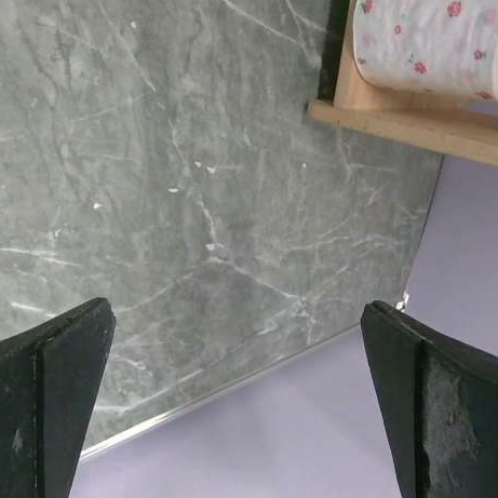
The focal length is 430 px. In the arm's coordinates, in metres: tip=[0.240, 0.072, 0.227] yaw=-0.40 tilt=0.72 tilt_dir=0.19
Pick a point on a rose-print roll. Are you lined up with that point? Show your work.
Rose-print roll: pixel (490, 50)
Where the gripper would land if lowered straight down: (68, 156)
Offset right in the picture ≈ 0.216 m
Offset up in the picture ≈ 0.073 m
Picture right, in the arm's axes = (cos(yaw), sin(yaw)) = (cos(-0.40), sin(-0.40)) = (0.921, -0.389)
Picture up, in the arm's axes = (-sin(yaw), cos(yaw)) = (0.389, 0.921)
Move = offset right × picture right + offset up × picture up = 0.216 × (0.921, -0.389) + 0.073 × (0.389, 0.921) = (0.227, -0.017) m
New position = tip + move = (0.240, 0.072) + (0.227, -0.017) = (0.467, 0.055) m
Distance to move = √(0.227² + (-0.017)²) = 0.228 m
Lined up (within 0.02 m)? 0.228 ≥ 0.02, so no
